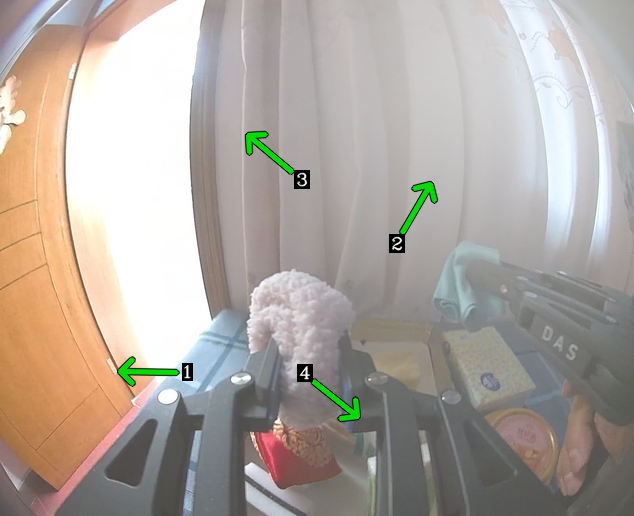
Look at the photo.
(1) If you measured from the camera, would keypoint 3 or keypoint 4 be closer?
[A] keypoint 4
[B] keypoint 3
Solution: A
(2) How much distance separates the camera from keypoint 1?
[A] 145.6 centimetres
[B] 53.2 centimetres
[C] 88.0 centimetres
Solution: C
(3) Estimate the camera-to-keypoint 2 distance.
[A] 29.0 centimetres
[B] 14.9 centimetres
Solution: A
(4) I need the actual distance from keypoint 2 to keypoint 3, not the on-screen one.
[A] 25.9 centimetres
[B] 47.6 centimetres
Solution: A
